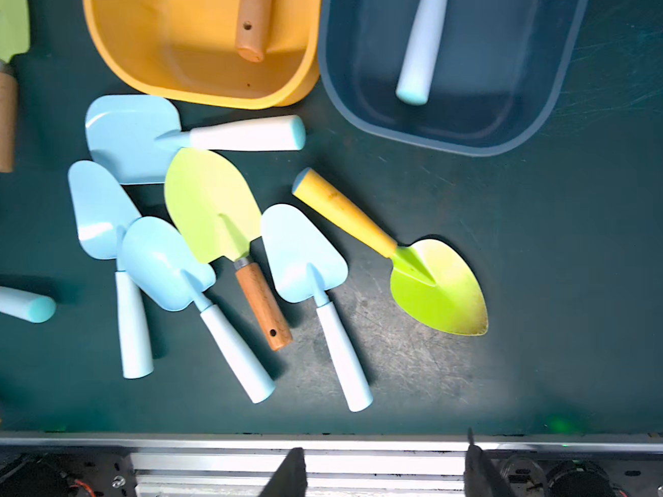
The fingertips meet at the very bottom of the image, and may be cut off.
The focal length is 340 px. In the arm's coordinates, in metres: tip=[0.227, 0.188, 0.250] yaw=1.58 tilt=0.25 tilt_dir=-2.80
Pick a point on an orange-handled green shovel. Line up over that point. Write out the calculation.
Orange-handled green shovel: pixel (436, 290)
Going straight down, the gripper lands at: (404, 276)
Error right in the picture ≈ 0.030 m
Error up in the picture ≈ -0.012 m
Picture right, in the arm's axes = (cos(yaw), sin(yaw)) = (cos(1.58), sin(1.58)) = (-0.009, 1.000)
Picture up, in the arm's axes = (-sin(yaw), cos(yaw)) = (-1.000, -0.009)
Move = error right × picture right + error up × picture up = 0.030 × (-0.009, 1.000) + (-0.012) × (-1.000, -0.009) = (0.012, 0.030) m
New position = tip + move = (0.227, 0.188) + (0.012, 0.030) = (0.239, 0.218) m
Distance to move = √(0.012² + 0.030²) = 0.032 m
Lined up to begin with (within 0.02 m)? 0.032 ≥ 0.02, so no
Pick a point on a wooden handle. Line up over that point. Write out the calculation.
Wooden handle: pixel (251, 278)
Going straight down, the gripper lands at: (404, 276)
Error right in the picture ≈ -0.144 m
Error up in the picture ≈ -0.002 m
Picture right, in the arm's axes = (cos(yaw), sin(yaw)) = (cos(1.58), sin(1.58)) = (-0.009, 1.000)
Picture up, in the arm's axes = (-sin(yaw), cos(yaw)) = (-1.000, -0.009)
Move = error right × picture right + error up × picture up = -0.144 × (-0.009, 1.000) + (-0.002) × (-1.000, -0.009) = (0.003, -0.144) m
New position = tip + move = (0.227, 0.188) + (0.003, -0.144) = (0.230, 0.044) m
Distance to move = √(0.003² + (-0.144)²) = 0.144 m
Lined up to begin with (within 0.02 m)? 0.144 ≥ 0.02, so no
